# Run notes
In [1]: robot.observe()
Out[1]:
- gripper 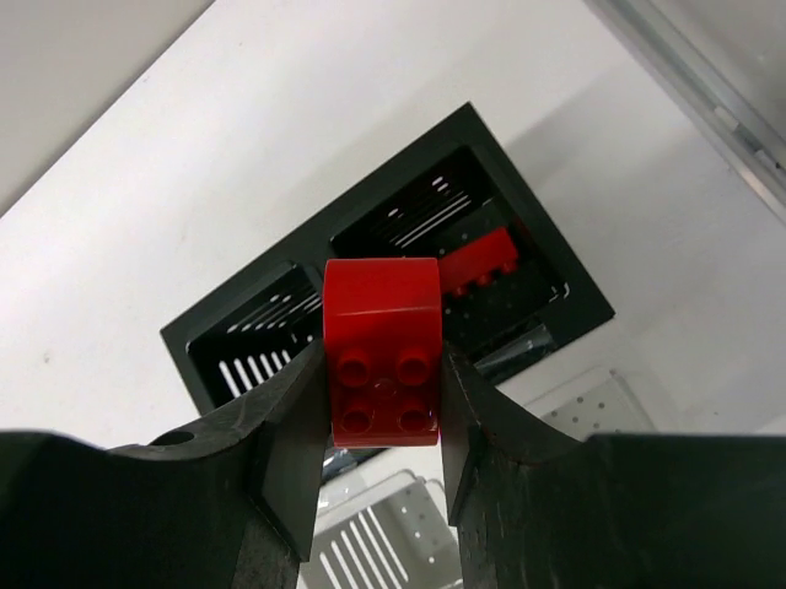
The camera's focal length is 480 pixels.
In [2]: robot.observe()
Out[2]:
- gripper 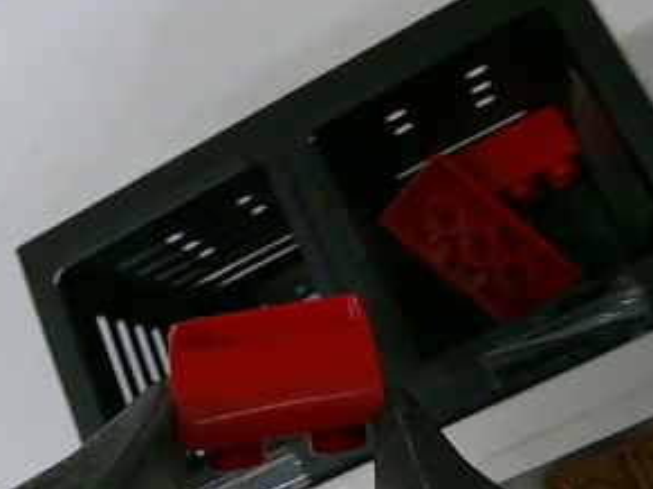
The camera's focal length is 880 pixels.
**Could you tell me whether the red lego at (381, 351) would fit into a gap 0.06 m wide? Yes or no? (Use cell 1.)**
yes

